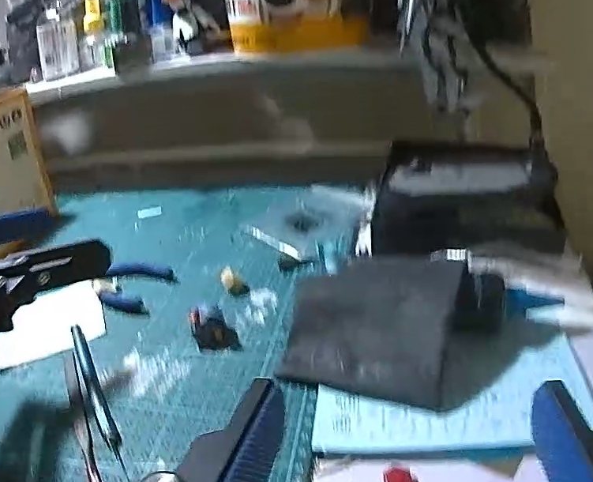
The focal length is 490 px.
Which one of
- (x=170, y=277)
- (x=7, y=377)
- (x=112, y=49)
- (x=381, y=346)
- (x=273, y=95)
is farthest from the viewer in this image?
(x=273, y=95)

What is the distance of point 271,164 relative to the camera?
55.9 centimetres

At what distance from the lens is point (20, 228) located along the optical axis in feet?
0.92

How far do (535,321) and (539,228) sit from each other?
7.1cm

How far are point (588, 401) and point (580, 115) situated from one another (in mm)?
451

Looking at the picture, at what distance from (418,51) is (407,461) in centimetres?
32.3

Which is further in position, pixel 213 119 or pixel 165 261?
pixel 213 119

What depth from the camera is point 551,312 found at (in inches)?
11.84

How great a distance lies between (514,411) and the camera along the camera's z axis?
0.779 ft

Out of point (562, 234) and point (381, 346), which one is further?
point (562, 234)

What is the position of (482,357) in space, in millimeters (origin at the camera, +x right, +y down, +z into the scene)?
(111, 71, 275)

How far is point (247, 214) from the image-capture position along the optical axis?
476 mm

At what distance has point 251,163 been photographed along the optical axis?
566 mm

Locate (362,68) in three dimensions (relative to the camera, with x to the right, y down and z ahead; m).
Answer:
(0.068, -0.194, 0.522)

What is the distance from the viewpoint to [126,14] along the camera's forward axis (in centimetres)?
45.6

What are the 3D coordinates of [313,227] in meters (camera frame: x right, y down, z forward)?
(0.015, -0.012, 0.437)

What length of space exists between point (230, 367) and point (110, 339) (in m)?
0.10

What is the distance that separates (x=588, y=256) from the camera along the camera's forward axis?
63.0 cm

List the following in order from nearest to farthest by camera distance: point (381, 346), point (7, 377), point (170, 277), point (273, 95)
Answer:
1. point (381, 346)
2. point (7, 377)
3. point (170, 277)
4. point (273, 95)

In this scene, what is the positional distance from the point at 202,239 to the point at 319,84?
0.23 meters

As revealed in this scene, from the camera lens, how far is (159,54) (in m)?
0.49

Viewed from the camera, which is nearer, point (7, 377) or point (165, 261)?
point (7, 377)
